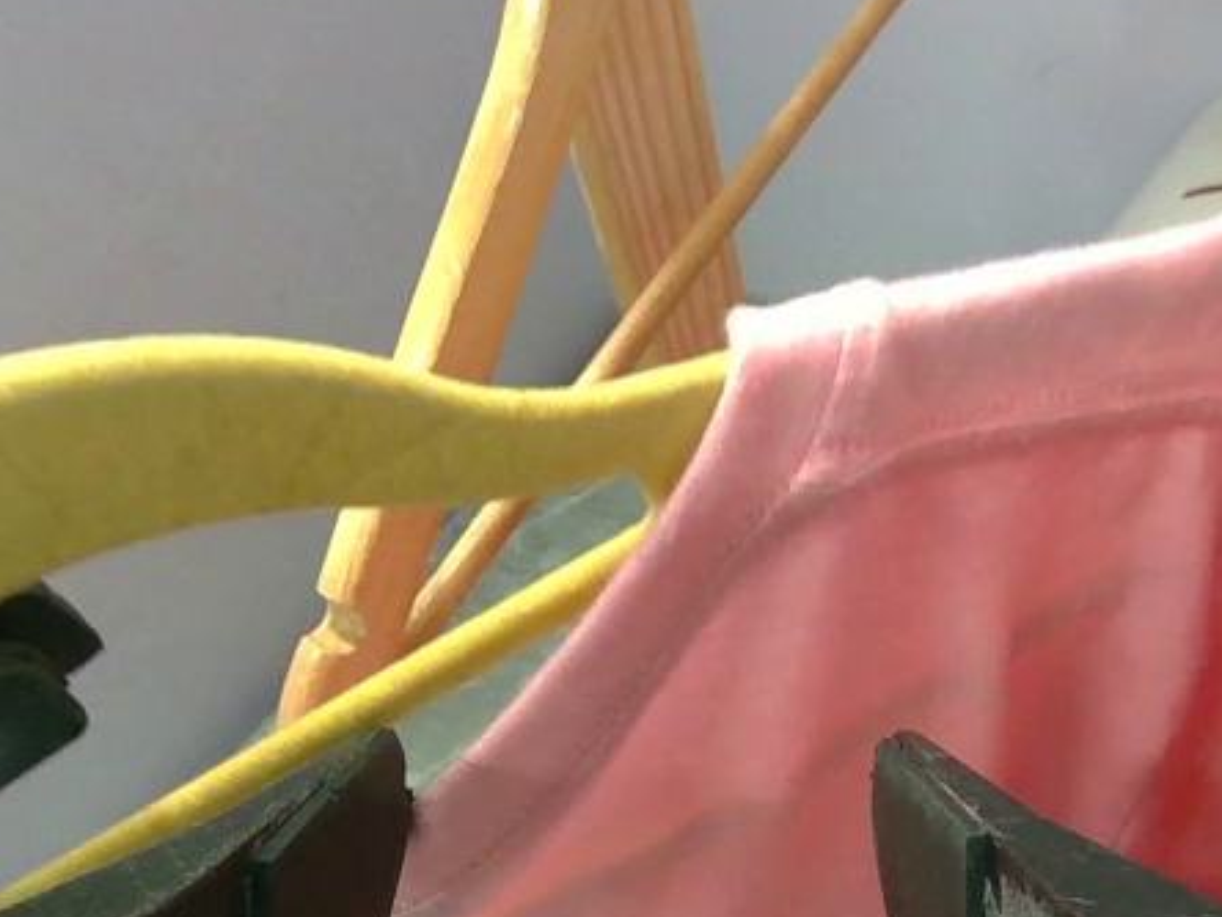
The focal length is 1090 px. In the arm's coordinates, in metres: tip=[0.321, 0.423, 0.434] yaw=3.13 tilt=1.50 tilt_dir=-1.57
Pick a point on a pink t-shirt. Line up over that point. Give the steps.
Pink t-shirt: pixel (1072, 576)
Spot straight below the gripper: (720, 868)
Gap right in the image ~ 0.065 m
Gap up in the image ~ 0.040 m
Image right, in the arm's axes = (cos(yaw), sin(yaw)) = (cos(3.13), sin(3.13)) = (-1.000, 0.012)
Image up, in the arm's axes = (-sin(yaw), cos(yaw)) = (-0.012, -1.000)
Move = gap right * image right + gap up * image up = 0.065 * (-1.000, 0.012) + 0.040 * (-0.012, -1.000) = (-0.065, -0.039) m
New position = tip + move = (0.321, 0.423) + (-0.065, -0.039) = (0.256, 0.384) m
Distance to move = sqrt((-0.065)**2 + (-0.039)**2) = 0.076 m
Lined up to begin with (within 0.02 m)? 0.076 >= 0.02, so no
